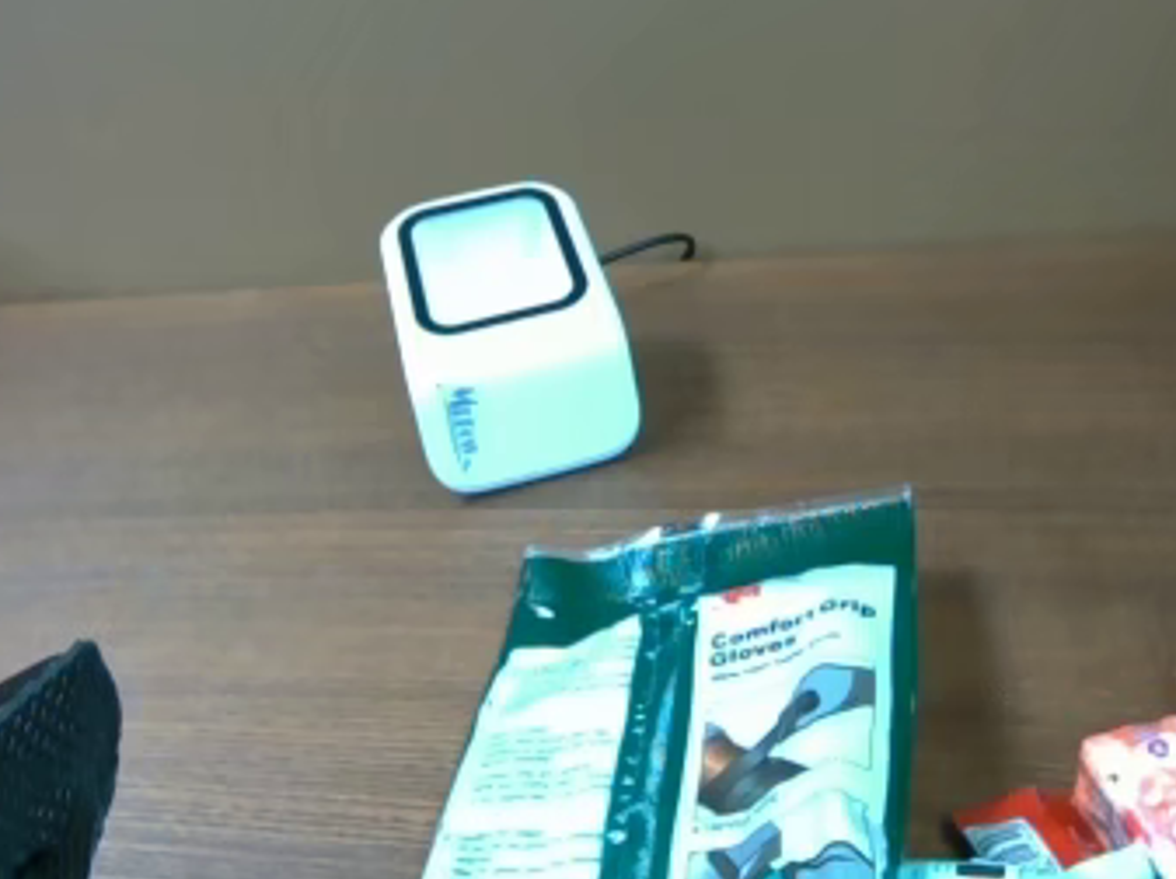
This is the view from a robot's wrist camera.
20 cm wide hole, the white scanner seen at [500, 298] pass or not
yes
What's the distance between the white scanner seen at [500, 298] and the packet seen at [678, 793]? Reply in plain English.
Around 23.3 cm.
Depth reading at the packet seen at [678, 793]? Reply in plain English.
Close to 28.5 cm.
